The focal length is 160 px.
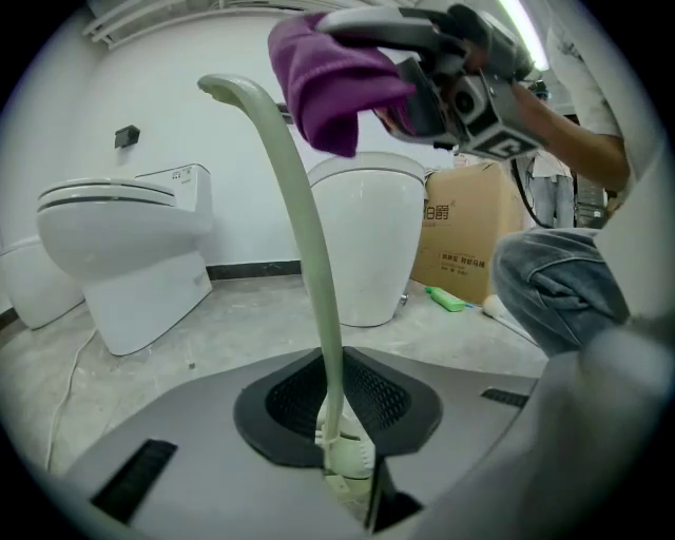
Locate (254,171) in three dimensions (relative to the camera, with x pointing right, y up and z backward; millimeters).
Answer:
(-488, 603, -806)

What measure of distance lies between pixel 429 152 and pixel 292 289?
5.359ft

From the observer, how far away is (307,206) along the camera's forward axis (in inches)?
2.96

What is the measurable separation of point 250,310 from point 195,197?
0.52m

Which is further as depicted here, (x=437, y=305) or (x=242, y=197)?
(x=242, y=197)

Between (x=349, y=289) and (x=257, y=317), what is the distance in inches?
13.44

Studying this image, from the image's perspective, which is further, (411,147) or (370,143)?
(411,147)

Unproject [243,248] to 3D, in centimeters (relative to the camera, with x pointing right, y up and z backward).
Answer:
(-57.5, 14.1, -90.2)

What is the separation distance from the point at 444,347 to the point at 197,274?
39.55 inches

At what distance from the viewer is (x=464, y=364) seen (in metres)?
0.29

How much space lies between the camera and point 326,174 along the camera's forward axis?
362 millimetres

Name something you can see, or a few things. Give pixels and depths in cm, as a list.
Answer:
- toilet brush [308,244]: 7.9 cm

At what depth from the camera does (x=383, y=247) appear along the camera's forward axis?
36.4 cm

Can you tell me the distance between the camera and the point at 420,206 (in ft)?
1.17

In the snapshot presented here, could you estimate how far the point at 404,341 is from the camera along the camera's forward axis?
1.311 feet

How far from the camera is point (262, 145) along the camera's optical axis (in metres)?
0.77

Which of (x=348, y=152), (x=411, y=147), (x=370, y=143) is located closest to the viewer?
(x=348, y=152)

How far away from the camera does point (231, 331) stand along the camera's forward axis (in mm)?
420
